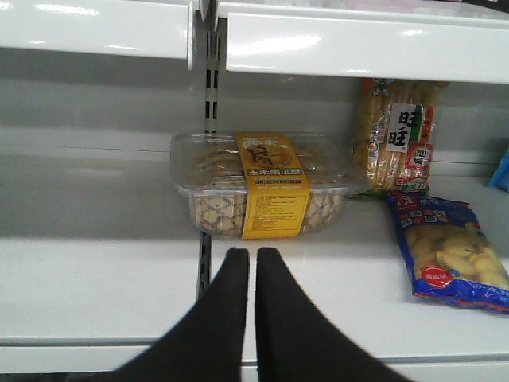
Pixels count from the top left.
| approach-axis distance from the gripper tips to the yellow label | 0.319 m |
